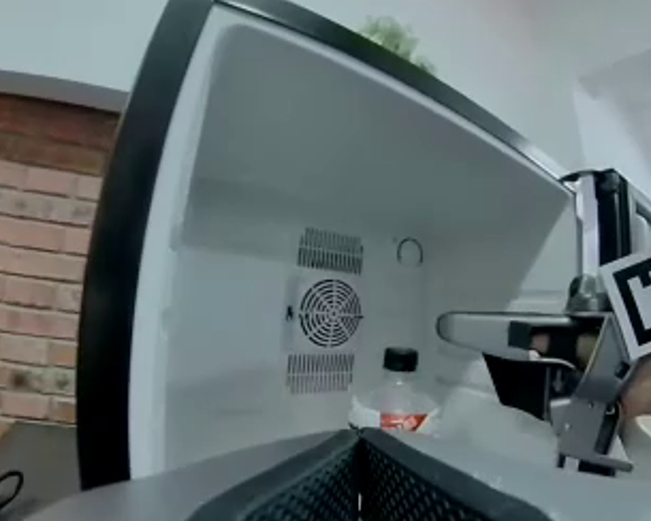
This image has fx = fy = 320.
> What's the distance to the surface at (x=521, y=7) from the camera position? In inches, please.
Approx. 51.6 inches
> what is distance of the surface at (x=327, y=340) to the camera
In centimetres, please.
Approx. 38.7 centimetres
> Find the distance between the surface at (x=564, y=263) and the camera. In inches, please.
Approx. 11.8 inches
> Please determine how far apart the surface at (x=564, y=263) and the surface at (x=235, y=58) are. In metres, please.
Approx. 0.363 metres
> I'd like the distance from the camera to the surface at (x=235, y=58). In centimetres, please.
Approx. 16.5 centimetres
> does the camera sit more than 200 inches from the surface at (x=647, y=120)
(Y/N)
N
